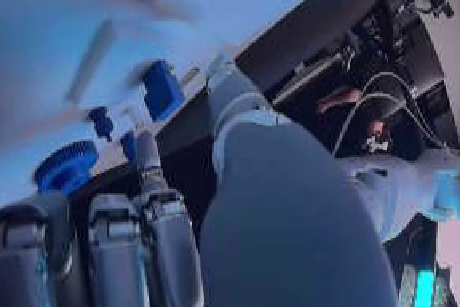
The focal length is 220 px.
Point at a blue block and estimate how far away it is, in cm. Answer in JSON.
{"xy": [165, 93], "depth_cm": 12.7}
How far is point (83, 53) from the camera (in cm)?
9.0
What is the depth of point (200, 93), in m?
0.267
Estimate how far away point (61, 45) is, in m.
0.076
